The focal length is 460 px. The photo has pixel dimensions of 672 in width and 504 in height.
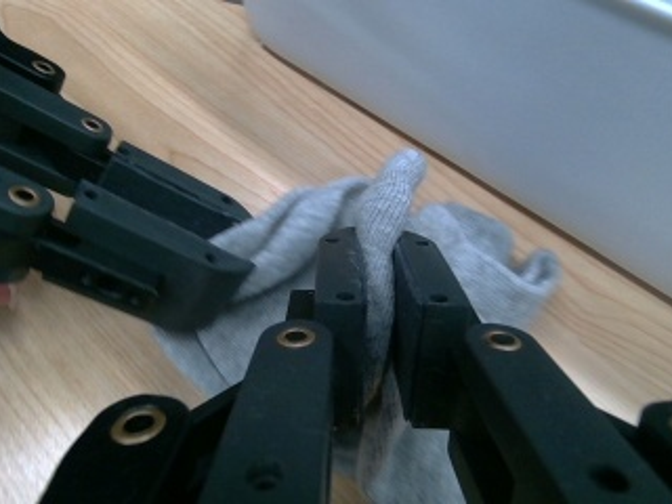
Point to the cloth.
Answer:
[385,198]

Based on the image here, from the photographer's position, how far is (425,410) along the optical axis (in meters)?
0.076

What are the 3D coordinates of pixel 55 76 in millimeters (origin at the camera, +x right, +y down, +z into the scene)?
(-71, -45, 115)

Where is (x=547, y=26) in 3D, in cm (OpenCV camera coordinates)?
(5.3, -5.7, 11.4)

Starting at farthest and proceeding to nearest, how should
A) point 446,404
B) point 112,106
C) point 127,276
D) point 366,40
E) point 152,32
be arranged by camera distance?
point 152,32
point 112,106
point 366,40
point 127,276
point 446,404

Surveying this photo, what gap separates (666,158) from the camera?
117 millimetres

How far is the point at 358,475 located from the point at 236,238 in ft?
0.192

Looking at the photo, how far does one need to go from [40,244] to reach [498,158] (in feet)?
0.440

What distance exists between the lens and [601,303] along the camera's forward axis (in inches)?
5.83

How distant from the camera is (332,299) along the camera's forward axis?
76mm

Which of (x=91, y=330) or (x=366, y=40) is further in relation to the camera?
(x=366, y=40)

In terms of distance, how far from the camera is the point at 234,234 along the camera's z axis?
0.342 feet

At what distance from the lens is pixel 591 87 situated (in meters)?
0.117

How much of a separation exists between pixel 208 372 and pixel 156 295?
2.3cm

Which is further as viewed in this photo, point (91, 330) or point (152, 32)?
point (152, 32)

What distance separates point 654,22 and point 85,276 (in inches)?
5.25

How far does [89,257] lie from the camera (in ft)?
0.307

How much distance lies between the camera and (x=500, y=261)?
0.449ft
